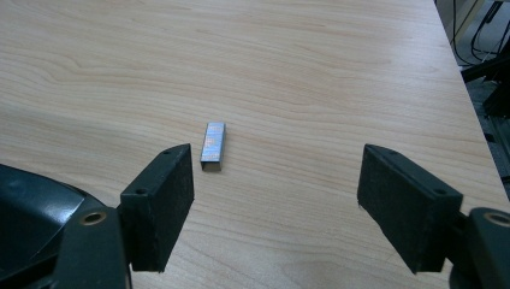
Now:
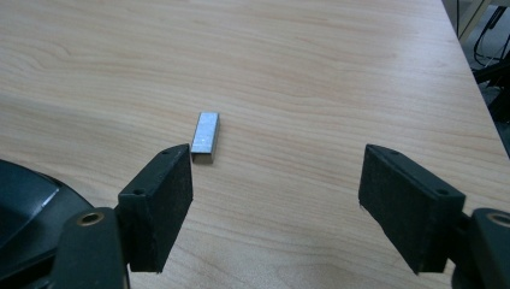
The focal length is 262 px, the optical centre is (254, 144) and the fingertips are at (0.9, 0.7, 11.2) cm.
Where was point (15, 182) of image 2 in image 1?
[44, 193]
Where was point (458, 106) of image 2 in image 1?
[448, 111]
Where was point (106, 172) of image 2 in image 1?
[123, 181]
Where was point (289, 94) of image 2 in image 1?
[290, 102]
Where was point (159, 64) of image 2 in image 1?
[165, 75]
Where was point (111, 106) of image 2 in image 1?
[123, 117]
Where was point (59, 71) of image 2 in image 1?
[71, 84]
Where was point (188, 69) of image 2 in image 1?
[193, 79]
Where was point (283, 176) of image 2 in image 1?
[286, 181]
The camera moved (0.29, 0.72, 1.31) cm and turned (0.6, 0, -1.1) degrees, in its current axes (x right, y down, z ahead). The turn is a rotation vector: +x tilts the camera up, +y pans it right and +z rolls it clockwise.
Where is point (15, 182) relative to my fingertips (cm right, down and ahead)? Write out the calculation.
In image 1: (44, 193)
Lens distortion: small
Without the rotation = (44, 193) rotated by (-0.6, 0, 1.1) degrees = (43, 192)
Shift in x = 43 − 15 = 28 px
Pixels from centre = 43 − 254 = -211 px
Depth = (focal length × move right − pixels from centre × move ahead) / shift = (262 × 0.29 − (-211) × 1.31) / 28 = (75.98 − (-276.41)) / 28 = 352.39 / 28 = 12.6 cm
Right of the camera = (x − centre x) × depth / focal length = (15 − 254) × 12.6 / 262 = -11.5 cm
Down from the camera = (y − centre y) × depth / focal length = (182 − 144) × 12.6 / 262 = 1.8 cm
Offset = (right, down, depth) − fingertips = (-11.5, 1.8, 12.6) − (0.9, 0.7, 11.2) = (-12.4, 1.1, 1.4) cm
Would the fingertips close on that exact spot? no
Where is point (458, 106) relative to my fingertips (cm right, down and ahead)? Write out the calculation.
In image 1: (448, 111)
Lens distortion: small
Without the rotation = (448, 111) rotated by (-0.6, 0, 1.1) degrees = (448, 118)
Shift in y = 118 − 106 = 12 px
Pixels from centre = 118 − 144 = -26 px
Depth = (focal length × move down − pixels from centre × move ahead) / shift = (262 × 0.72 − (-26) × 1.31) / 12 = (188.64 − (-34.06)) / 12 = 222.7 / 12 = 18.6 cm
Right of the camera ≈ 14.7 cm
Down from the camera ≈ -2.7 cm
Offset = (right, down, depth) − fingertips = (14.7, -2.7, 18.6) − (0.9, 0.7, 11.2) = (13.8, -3.4, 7.4) cm
Would the fingertips close on that exact spot? no
